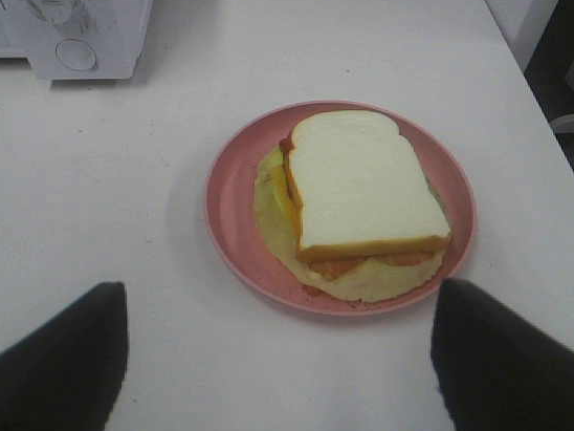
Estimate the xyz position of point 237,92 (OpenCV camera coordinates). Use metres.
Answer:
(-0.050, -0.123, 0.518)

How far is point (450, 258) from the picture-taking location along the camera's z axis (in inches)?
15.32

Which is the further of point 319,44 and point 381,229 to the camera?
point 319,44

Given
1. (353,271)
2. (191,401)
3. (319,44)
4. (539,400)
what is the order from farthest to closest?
1. (319,44)
2. (353,271)
3. (191,401)
4. (539,400)

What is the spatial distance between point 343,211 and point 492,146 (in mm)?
194

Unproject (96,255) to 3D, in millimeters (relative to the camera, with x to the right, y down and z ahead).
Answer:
(-146, 30, 406)

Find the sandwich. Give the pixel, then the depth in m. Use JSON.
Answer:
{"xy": [359, 187], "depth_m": 0.385}

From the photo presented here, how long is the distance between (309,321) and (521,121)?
29.3cm

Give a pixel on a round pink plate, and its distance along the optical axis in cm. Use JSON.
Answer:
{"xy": [230, 214], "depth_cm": 42.1}

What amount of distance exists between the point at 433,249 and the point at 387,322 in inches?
2.42

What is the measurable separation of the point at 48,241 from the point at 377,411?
0.897 feet

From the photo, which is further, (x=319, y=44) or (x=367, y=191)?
(x=319, y=44)

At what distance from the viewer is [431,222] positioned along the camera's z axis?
37.3 cm

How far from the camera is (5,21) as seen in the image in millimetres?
450

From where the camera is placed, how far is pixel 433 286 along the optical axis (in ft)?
1.24

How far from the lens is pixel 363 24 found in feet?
1.94

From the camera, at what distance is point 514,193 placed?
45.1cm

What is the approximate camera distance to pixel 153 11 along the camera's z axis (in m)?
0.60

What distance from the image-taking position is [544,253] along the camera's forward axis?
0.42 meters
